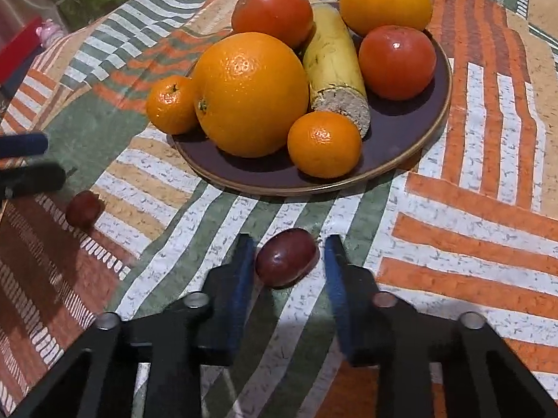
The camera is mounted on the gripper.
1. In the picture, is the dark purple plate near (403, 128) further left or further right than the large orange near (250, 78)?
right
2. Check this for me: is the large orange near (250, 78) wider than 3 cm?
Yes.
